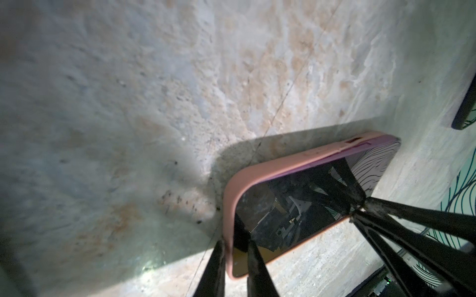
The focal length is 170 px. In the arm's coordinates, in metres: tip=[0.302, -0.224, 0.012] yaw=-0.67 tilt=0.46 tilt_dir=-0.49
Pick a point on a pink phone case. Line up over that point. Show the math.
Pink phone case: pixel (296, 159)
Going straight down, the gripper lands at: (233, 249)
Gap right in the picture ≈ 0.040 m
Gap up in the picture ≈ 0.044 m
Picture right, in the arm's axes = (cos(yaw), sin(yaw)) = (cos(-0.67), sin(-0.67)) = (0.784, -0.621)
Picture up, in the arm's axes = (-sin(yaw), cos(yaw)) = (0.621, 0.784)
Move = gap right × picture right + gap up × picture up = 0.040 × (0.784, -0.621) + 0.044 × (0.621, 0.784) = (0.059, 0.010) m
Target = tip + move = (0.302, -0.224) + (0.059, 0.010) = (0.361, -0.214) m
Distance to move = √(0.059² + 0.010²) = 0.060 m
Already lined up (within 0.02 m)? 0.060 ≥ 0.02, so no
